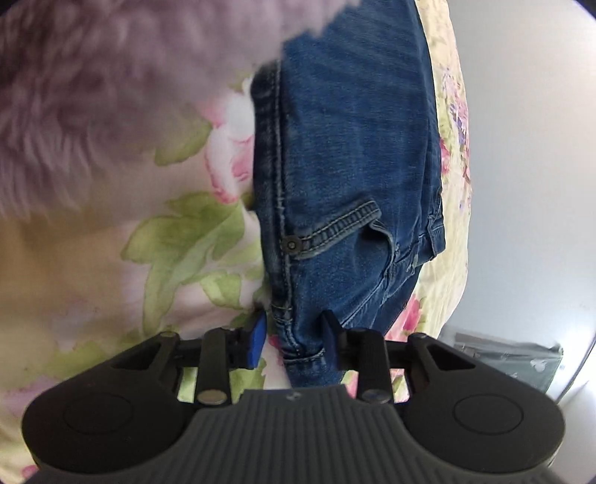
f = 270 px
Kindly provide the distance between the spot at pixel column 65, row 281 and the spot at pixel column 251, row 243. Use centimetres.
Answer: 9.0
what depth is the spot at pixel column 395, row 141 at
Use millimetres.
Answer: 237
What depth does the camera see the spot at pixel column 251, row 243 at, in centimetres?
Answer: 13.9
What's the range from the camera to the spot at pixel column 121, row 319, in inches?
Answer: 3.7
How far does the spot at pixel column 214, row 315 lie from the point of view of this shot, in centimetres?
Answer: 13.1
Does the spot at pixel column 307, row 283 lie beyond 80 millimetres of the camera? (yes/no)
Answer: Yes.
